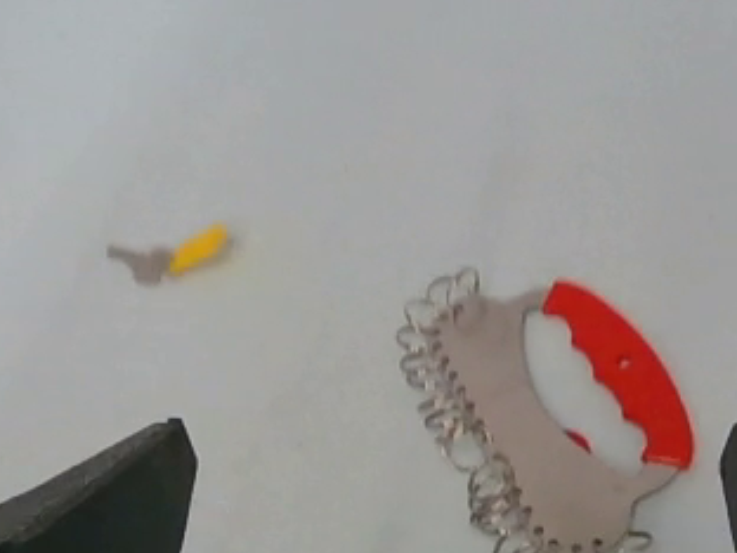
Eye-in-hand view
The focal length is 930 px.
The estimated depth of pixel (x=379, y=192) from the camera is 53 cm.
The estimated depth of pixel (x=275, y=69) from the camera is 64 cm.
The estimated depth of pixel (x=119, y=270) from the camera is 55 cm.
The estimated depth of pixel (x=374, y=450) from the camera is 42 cm.
